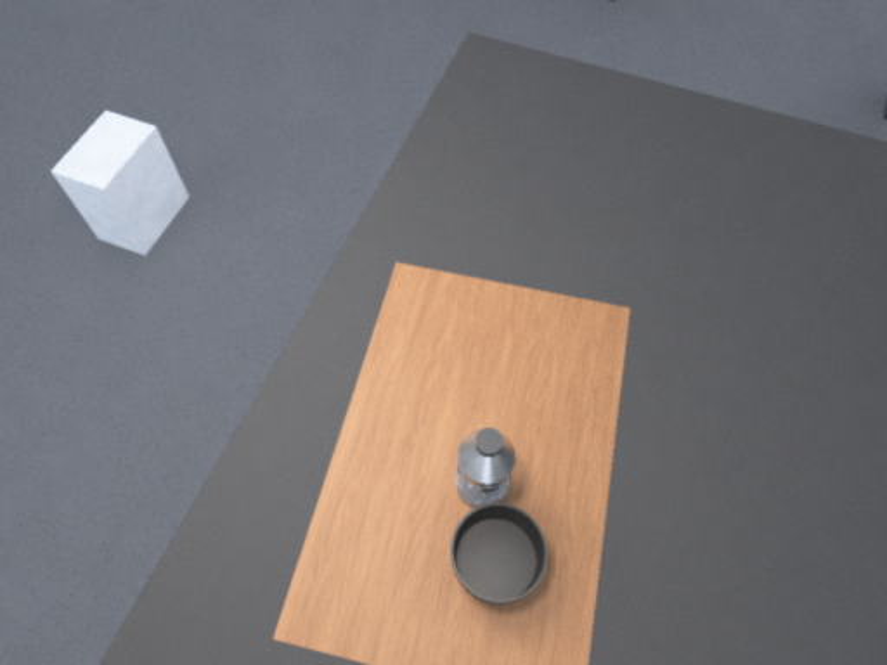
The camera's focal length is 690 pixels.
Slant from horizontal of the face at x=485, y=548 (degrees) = 0
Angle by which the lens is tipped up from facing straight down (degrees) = 30
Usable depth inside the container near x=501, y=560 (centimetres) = 4.5
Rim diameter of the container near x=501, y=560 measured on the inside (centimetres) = 10.6
